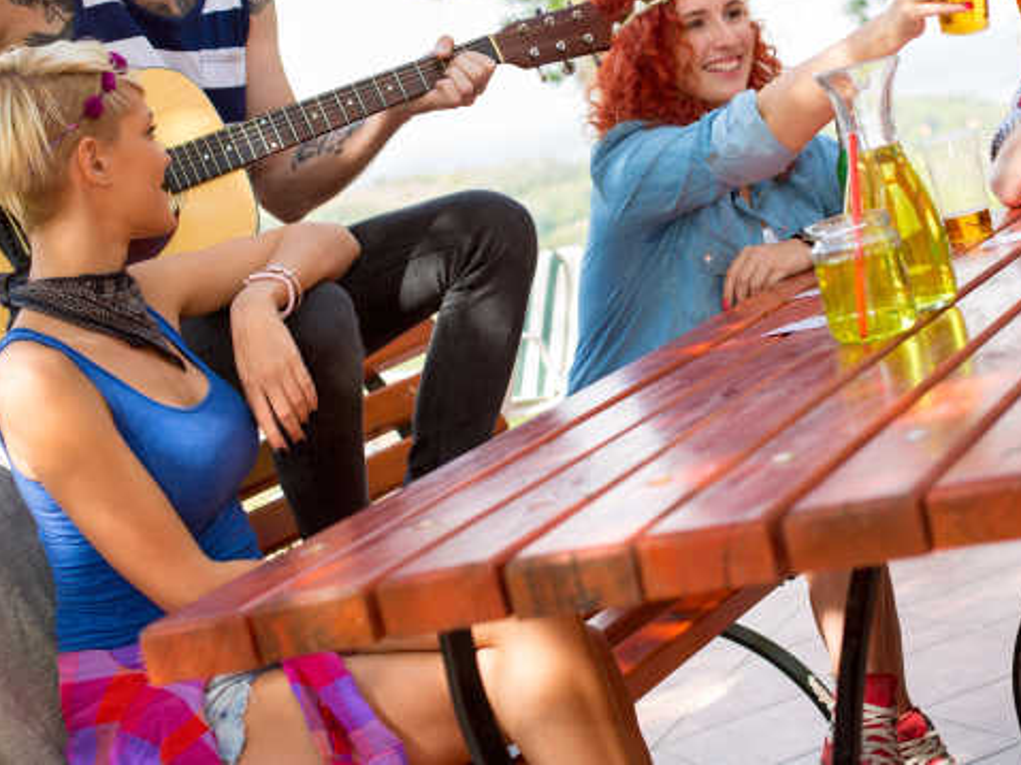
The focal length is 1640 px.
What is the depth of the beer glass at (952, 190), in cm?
272.5
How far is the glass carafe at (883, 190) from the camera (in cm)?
211.3
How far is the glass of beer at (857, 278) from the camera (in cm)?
198.3
